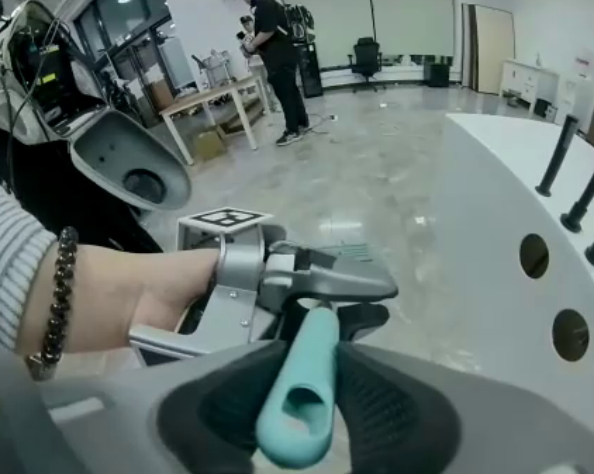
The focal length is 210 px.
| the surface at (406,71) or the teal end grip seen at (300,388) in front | The teal end grip seen at (300,388) |
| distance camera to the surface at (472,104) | 2.4 meters |
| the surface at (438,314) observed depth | 0.7 meters |
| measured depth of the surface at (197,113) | 4.0 meters |
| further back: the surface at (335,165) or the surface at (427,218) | The surface at (335,165) |
